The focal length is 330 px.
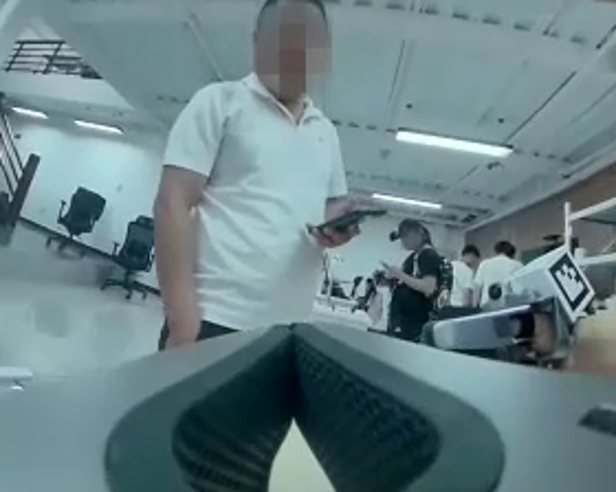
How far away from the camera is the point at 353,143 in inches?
170.76

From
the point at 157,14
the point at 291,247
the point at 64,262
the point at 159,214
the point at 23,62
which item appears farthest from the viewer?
the point at 23,62

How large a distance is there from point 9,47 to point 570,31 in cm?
446.8

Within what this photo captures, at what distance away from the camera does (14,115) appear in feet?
16.292

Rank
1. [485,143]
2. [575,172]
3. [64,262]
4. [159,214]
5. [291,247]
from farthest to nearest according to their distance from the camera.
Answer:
[64,262] → [575,172] → [485,143] → [291,247] → [159,214]

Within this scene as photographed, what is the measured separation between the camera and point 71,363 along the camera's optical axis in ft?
7.384

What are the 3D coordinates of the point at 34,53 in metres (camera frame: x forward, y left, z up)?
(4.415, 5.308, 3.383)

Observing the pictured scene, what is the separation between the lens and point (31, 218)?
4.911 m

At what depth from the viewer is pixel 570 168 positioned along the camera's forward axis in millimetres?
3539

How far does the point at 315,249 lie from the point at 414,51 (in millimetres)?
2384

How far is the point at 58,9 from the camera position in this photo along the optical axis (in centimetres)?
212.1

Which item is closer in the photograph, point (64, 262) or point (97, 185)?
point (64, 262)

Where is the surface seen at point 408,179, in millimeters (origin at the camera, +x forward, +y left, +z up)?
(5259, -1644, 1047)

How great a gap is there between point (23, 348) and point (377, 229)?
15.193ft

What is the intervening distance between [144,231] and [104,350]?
2.418 metres

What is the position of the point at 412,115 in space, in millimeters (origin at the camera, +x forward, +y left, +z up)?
(3387, -1179, 1396)

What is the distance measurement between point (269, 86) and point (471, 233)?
6237mm

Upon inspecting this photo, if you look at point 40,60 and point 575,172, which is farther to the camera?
point 40,60

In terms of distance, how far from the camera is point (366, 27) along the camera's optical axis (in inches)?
78.50

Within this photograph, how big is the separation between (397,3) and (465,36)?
54.4cm

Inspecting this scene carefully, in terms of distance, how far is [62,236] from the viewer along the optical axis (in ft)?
15.934

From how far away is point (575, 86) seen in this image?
7.441 ft

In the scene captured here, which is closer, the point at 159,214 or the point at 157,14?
the point at 159,214
